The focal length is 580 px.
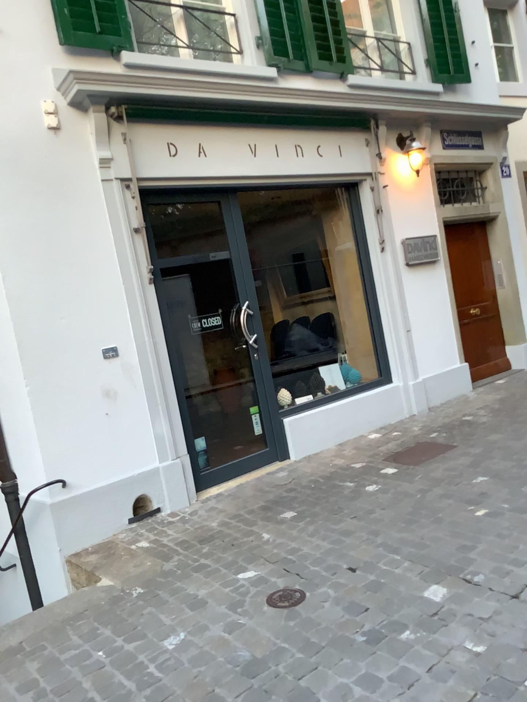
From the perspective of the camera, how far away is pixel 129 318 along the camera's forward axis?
4227 millimetres

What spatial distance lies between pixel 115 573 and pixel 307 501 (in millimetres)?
1305

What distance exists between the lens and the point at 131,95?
4.19 m

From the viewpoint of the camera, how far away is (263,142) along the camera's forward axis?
4.90 meters

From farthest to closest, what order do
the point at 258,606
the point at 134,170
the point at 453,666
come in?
the point at 134,170, the point at 258,606, the point at 453,666

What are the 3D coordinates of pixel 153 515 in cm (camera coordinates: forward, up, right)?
(414, -123, -77)

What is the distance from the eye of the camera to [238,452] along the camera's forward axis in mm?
4953

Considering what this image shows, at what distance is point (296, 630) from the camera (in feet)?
8.04

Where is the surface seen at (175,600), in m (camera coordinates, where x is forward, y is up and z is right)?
(2.88, -1.27, -0.43)

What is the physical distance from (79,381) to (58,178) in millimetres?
1391

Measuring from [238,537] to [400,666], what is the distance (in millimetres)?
1513

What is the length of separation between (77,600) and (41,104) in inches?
123

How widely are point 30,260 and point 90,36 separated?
1678 millimetres

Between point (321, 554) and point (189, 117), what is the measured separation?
11.1ft

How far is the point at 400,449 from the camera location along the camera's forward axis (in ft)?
15.4

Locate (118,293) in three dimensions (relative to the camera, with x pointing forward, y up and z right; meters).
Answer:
(4.19, 0.36, -1.04)

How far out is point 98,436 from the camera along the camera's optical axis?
4047 mm

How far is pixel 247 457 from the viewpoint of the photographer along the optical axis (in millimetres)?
4914

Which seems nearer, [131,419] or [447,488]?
[447,488]

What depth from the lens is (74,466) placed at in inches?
155

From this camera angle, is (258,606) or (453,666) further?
(258,606)

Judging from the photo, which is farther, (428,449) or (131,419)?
(428,449)

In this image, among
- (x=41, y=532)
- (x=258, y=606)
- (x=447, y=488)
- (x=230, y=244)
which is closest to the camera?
(x=258, y=606)
